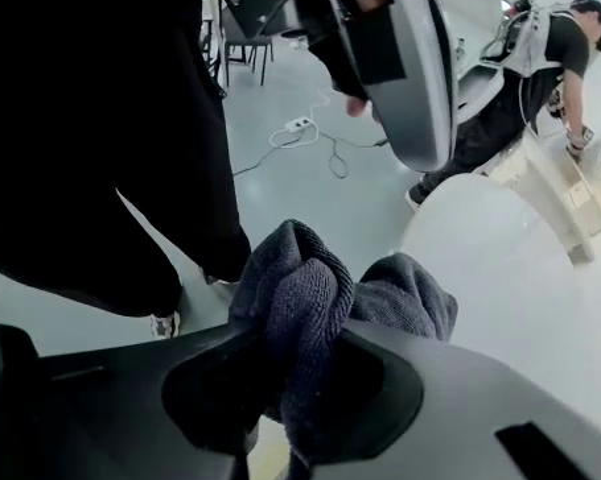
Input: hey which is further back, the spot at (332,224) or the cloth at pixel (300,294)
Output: the spot at (332,224)
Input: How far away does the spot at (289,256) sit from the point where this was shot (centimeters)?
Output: ~10.2 centimeters
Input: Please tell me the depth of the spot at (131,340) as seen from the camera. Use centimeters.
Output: ~64.9 centimeters
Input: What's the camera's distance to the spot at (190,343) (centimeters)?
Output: ~6.8 centimeters
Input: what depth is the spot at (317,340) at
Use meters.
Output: ~0.082 meters
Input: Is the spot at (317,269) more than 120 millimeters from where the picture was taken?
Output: no
